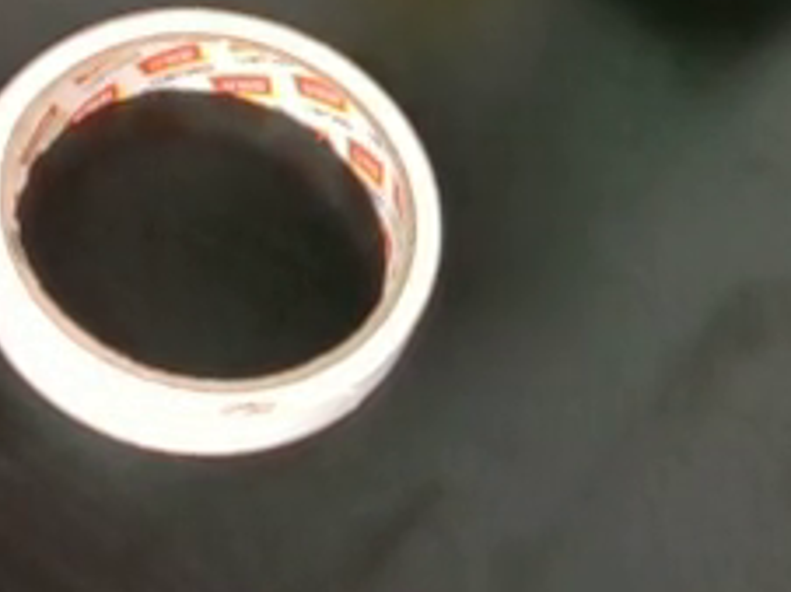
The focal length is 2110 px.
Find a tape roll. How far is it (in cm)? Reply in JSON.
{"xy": [260, 61], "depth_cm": 45.7}
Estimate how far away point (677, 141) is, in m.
0.504
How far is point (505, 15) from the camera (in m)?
0.503
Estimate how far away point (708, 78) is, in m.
0.516
